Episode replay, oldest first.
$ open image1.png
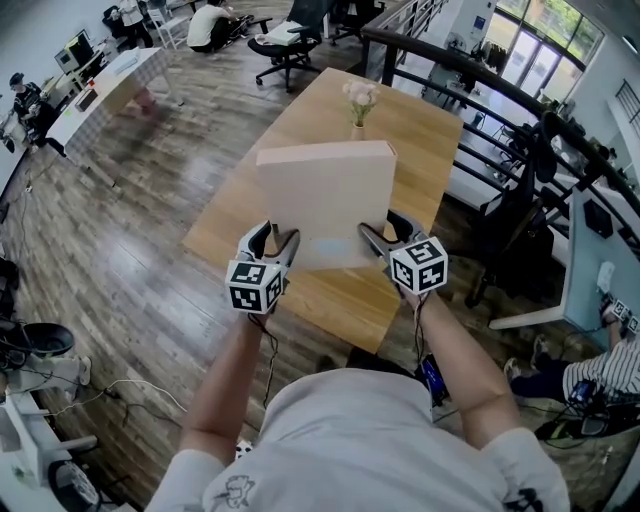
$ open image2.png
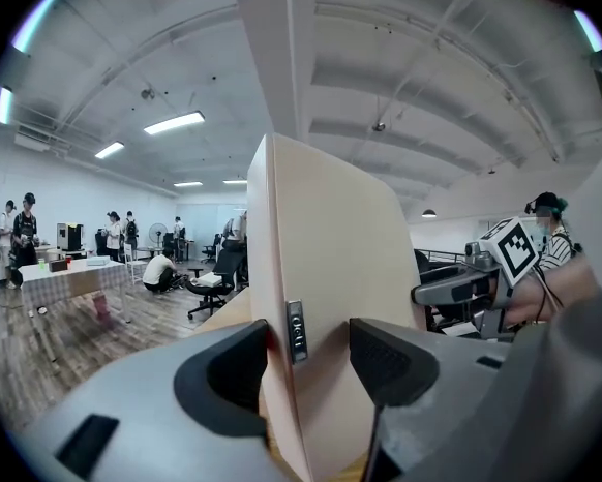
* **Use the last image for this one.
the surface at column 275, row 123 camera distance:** 117 cm
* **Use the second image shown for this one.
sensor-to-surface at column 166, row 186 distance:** 459 cm
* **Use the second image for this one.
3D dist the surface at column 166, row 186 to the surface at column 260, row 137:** 411 cm
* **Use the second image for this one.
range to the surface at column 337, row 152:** 412 cm
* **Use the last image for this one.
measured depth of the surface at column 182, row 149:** 365 cm
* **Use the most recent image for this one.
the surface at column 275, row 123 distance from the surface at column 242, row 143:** 348 cm
